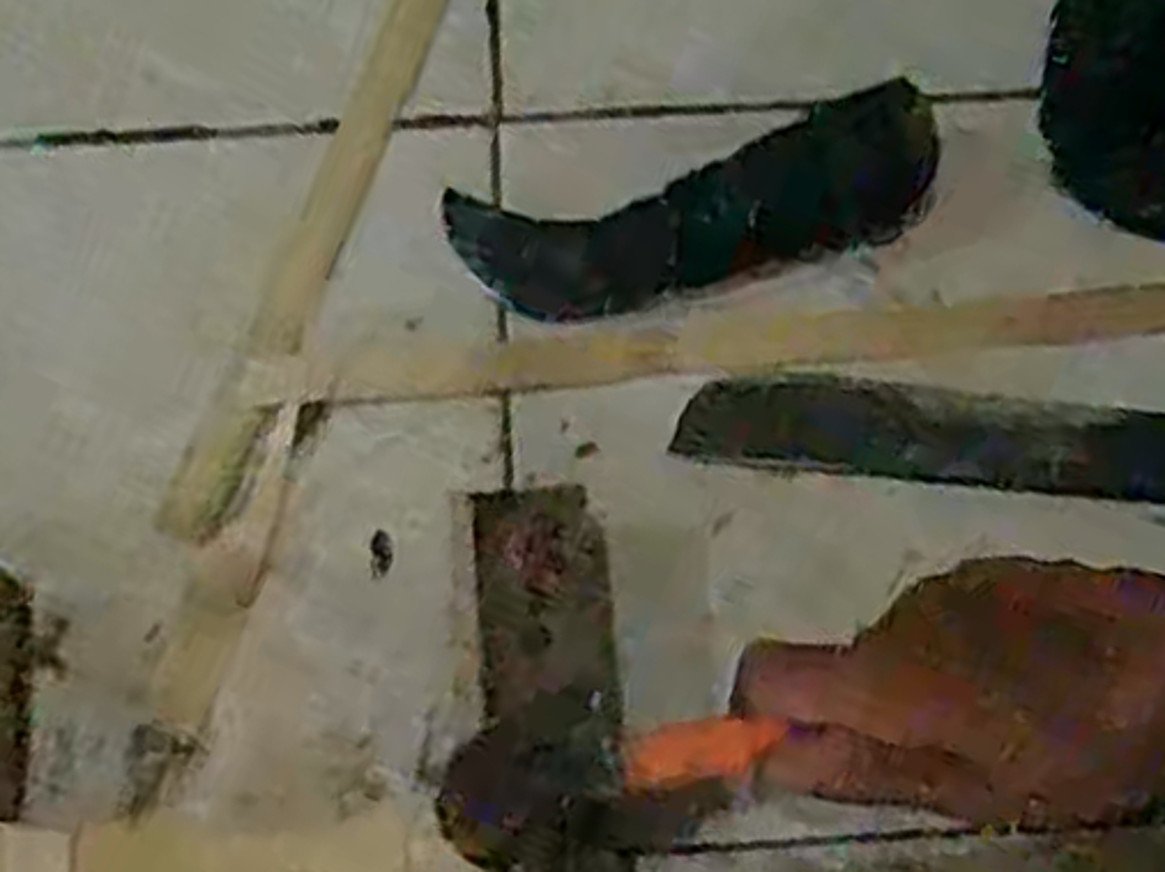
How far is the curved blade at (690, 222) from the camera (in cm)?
61.1
